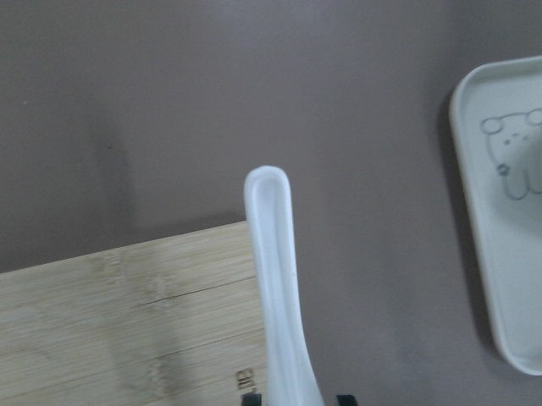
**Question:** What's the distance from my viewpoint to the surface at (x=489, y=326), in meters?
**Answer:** 0.281 m, roughly.

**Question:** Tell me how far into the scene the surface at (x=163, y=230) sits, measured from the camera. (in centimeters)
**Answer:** Around 24.0 cm.

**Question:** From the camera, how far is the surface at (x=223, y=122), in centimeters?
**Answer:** About 25.3 cm from the camera.

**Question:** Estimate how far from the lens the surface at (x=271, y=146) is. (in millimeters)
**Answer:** Estimated at 258 mm.

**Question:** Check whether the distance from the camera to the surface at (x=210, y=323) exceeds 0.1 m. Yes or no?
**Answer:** yes

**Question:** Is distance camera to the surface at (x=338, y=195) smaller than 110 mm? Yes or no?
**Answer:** no

